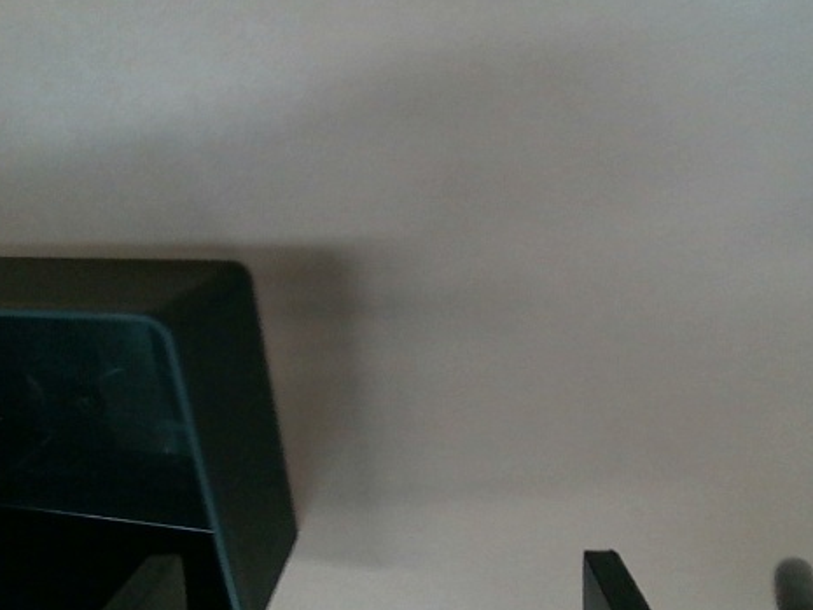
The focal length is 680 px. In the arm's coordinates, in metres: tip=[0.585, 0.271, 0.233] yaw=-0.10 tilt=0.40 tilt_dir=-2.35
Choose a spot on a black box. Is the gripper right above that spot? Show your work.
Black box: at (72, 420)
Spot straight below the gripper: (515, 253)
Error right in the image: about -0.291 m
Error up in the image: about -0.130 m
Image right, in the arm's axes = (cos(yaw), sin(yaw)) = (cos(-0.10), sin(-0.10)) = (0.995, -0.100)
Image up, in the arm's axes = (-sin(yaw), cos(yaw)) = (0.100, 0.995)
Move = error right * image right + error up * image up = -0.291 * (0.995, -0.100) + (-0.130) * (0.100, 0.995) = (-0.303, -0.100) m
New position = tip + move = (0.585, 0.271) + (-0.303, -0.100) = (0.282, 0.171) m
Length of the move = sqrt((-0.303)^2 + (-0.100)^2) = 0.319 m
Lined up (within 0.02 m)? 0.319 >= 0.02, so no
